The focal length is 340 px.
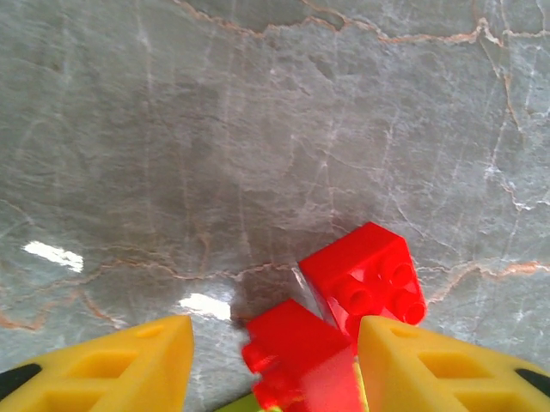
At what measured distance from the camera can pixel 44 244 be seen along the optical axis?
9.5 centimetres

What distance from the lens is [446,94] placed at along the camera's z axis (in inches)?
4.78

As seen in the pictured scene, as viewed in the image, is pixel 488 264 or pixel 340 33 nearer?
pixel 340 33

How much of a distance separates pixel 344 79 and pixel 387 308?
2.97 inches

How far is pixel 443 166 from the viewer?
5.05 inches

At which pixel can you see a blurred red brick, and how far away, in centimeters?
(288, 352), 9.8 centimeters

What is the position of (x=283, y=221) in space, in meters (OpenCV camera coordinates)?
(0.004, 0.005, 0.114)

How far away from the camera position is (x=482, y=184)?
136mm

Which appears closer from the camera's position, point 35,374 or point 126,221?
point 35,374

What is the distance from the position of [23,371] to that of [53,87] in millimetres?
67

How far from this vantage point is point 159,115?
0.313 ft

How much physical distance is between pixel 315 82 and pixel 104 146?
0.066 m

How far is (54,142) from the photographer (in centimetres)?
9.0

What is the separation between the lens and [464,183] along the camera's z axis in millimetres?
133

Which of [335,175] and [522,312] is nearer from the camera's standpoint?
[335,175]

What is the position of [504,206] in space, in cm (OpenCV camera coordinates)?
(9.9, 0.0, 14.2)

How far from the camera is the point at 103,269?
101mm

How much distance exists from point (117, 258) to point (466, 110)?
0.434ft
